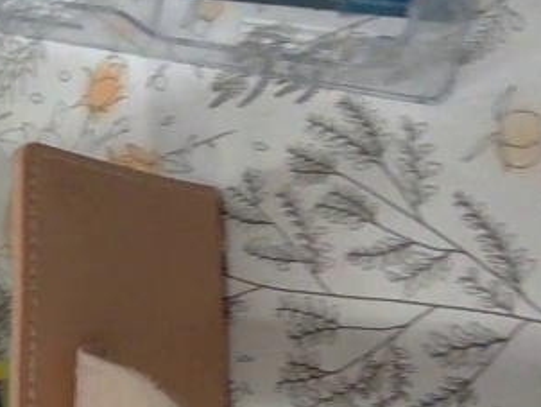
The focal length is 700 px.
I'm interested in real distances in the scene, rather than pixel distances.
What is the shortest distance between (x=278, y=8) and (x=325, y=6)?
0.02 metres

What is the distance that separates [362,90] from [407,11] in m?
0.02

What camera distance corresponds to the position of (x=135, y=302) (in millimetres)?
160

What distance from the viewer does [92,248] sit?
0.491 feet

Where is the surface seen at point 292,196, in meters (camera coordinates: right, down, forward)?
(0.006, -0.002, 0.196)

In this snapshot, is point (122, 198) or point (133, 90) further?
point (133, 90)

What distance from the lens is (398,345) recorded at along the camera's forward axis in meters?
0.18

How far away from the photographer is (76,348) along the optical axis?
0.14 metres

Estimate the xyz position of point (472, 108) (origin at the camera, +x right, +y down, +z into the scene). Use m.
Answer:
(0.048, -0.023, 0.175)

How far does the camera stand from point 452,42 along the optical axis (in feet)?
0.59

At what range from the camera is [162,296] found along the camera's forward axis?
0.560ft

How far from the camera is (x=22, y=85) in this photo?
0.26 meters

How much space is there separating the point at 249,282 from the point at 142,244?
1.76 inches

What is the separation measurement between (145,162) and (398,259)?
0.09 meters

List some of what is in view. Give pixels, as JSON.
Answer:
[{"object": "clear plastic tray", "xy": [445, 42]}]

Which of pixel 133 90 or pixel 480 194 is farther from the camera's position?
pixel 133 90

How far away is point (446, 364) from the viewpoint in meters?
0.17

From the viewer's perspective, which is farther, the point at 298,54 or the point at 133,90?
the point at 133,90
